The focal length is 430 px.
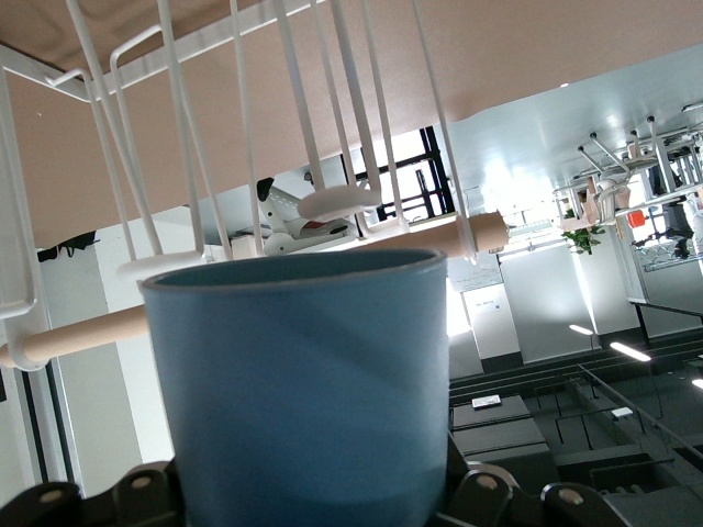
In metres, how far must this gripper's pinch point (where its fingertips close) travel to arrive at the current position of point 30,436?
0.579

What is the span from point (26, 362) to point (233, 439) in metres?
0.187

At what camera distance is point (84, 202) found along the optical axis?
0.500m

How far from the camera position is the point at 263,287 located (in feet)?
0.242

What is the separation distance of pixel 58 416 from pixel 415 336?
674mm

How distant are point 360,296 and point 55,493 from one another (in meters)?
0.091

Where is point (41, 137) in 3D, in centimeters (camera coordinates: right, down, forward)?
(-24.8, -10.3, 33.4)

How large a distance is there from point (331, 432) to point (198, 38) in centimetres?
26.5

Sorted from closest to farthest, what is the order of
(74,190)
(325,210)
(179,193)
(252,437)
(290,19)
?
(252,437)
(325,210)
(290,19)
(74,190)
(179,193)

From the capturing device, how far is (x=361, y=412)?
8.2 centimetres

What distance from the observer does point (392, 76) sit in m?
0.379

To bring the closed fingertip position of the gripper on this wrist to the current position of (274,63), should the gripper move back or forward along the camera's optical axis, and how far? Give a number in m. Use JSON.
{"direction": "forward", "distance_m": 0.149}

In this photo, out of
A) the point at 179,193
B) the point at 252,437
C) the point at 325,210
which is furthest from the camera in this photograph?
the point at 179,193

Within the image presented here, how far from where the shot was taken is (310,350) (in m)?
0.076

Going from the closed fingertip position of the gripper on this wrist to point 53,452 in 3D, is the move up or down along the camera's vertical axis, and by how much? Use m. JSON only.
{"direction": "down", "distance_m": 0.172}

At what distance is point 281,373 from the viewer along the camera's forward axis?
7.7 cm

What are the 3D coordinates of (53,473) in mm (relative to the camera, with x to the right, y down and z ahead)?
(-380, 259, 531)

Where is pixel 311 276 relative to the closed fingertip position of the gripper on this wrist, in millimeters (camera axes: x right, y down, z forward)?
(-4, -60, -26)

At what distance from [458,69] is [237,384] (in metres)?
0.398

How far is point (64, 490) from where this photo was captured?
0.339 feet

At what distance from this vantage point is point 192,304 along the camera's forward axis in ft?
0.255

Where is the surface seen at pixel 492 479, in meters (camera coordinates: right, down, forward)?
(0.035, 0.054, 0.108)

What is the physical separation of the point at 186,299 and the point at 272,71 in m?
0.294

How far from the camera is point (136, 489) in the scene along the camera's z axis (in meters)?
0.104

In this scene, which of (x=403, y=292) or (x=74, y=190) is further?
(x=74, y=190)

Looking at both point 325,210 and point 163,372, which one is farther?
point 325,210
